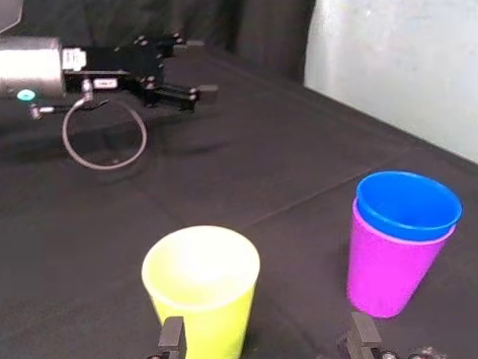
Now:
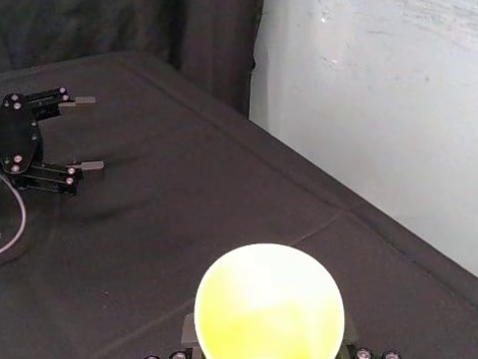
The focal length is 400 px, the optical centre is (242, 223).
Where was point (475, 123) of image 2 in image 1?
out of view
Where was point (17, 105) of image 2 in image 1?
[144, 43]
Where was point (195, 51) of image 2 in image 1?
[249, 45]
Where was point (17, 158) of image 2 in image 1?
[151, 78]
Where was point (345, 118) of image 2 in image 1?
[389, 101]
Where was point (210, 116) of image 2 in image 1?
[275, 86]
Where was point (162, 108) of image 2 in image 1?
[232, 81]
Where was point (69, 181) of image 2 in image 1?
[192, 97]
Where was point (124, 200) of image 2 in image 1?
[215, 140]
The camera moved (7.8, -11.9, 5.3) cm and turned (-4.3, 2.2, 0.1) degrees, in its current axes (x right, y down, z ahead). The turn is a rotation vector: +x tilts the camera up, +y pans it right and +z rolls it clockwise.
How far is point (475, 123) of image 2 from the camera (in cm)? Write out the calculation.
Match in image 1: out of view, so can't triangulate
Depth by eye ≈ 58.5 cm
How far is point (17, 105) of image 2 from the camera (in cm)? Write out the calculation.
Match in image 1: (144, 43)
Lens distortion: small
Without the rotation = (144, 43) rotated by (4.3, -2.2, -0.1) degrees = (123, 4)
Shift in x = 123 - 17 = 106 px
Pixels from centre = 123 - 242 = -119 px
Depth = (focal length × move right - pixels from centre × move ahead) / shift = (400 × 7.8 - (-119) × 5.3) / 106 = (3120 - (-630.7)) / 106 = 3750.7 / 106 = 35.4 cm
